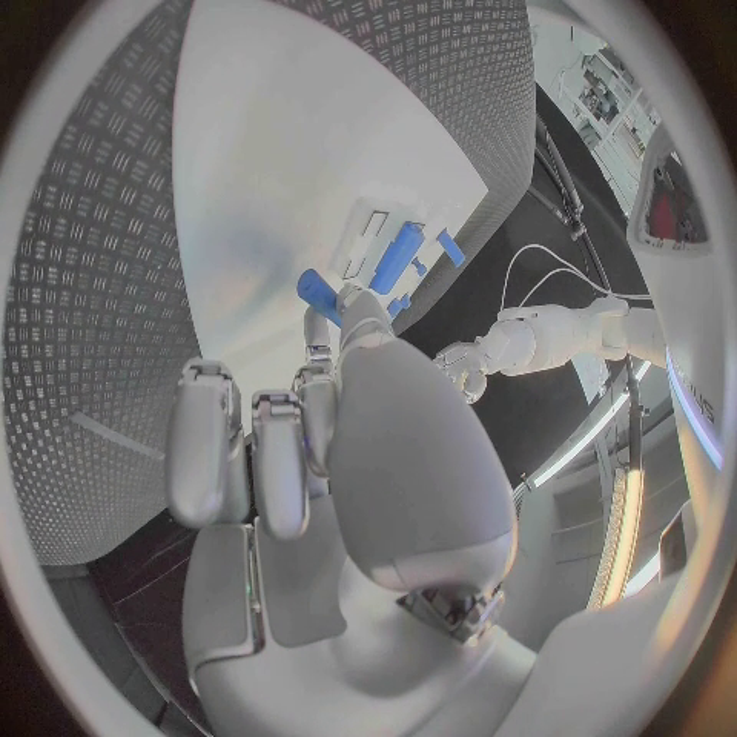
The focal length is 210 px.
the camera and the surface at (398, 298) less than 60 cm apart? Reply YES or NO.
=> YES.
How far is the surface at (237, 360) from where the picture was taken? (Unit: cm) Reply in plain English.
=> The z-distance from the camera to the surface at (237, 360) is 15.8 cm.
The surface at (539, 435) vs the surface at (376, 226): is the first one nearer the camera? Reply YES or NO.
=> NO.
How far into the scene is the surface at (306, 152), counting from the camera? (Unit: cm) Reply in plain English.
=> Seen from the camera, the surface at (306, 152) lies at a depth of 7.6 cm.
What's the distance between the surface at (421, 174) and the surface at (358, 232)? (Unit: cm) Reply in plain English.
=> The 3D distance between the surface at (421, 174) and the surface at (358, 232) comes to 7.1 cm.
What's the range from the camera to the surface at (421, 174)? (Unit: cm) Reply in plain English.
=> The surface at (421, 174) has a depth from the camera of 13.8 cm.
Is the surface at (358, 232) in excess of 6.4 cm from the lens? Reply YES or NO.
=> YES.
